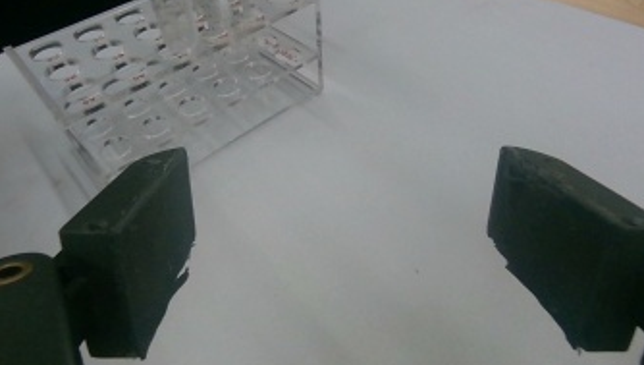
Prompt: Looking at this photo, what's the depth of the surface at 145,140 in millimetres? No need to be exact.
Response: 226 mm

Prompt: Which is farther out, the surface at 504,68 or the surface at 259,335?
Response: The surface at 504,68

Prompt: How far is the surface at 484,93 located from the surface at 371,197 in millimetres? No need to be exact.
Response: 119 mm

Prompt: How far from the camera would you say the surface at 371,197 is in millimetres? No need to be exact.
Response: 230 mm

